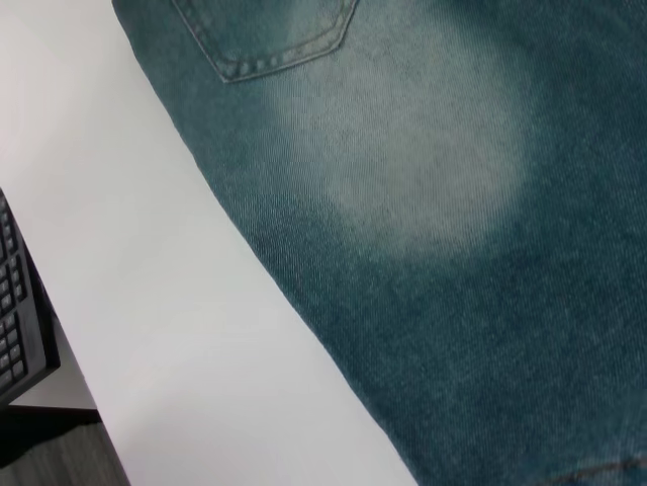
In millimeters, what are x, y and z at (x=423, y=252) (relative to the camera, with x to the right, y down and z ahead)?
(37, 3, 241)

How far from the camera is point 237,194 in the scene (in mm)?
296

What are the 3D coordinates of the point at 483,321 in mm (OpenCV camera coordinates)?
(56, 28, 223)

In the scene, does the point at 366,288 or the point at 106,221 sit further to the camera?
the point at 106,221

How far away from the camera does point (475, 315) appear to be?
225 millimetres

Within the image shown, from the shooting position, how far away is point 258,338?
0.890ft

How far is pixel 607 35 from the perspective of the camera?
0.749 ft

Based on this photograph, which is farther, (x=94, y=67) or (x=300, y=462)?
(x=94, y=67)

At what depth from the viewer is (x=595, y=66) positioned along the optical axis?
0.746 ft

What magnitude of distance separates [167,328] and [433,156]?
0.499ft

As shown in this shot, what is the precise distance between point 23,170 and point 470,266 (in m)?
0.303

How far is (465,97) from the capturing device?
25.0 cm

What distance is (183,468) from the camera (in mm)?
273

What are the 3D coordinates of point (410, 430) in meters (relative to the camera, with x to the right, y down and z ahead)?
(0.030, 0.068, 0.226)

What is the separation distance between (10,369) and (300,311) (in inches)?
19.49

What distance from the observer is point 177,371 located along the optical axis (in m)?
0.289

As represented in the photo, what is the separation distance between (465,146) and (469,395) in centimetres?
9.6

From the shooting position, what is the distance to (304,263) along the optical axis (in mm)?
267

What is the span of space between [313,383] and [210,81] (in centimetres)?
17.1

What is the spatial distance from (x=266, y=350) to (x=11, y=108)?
11.13 inches
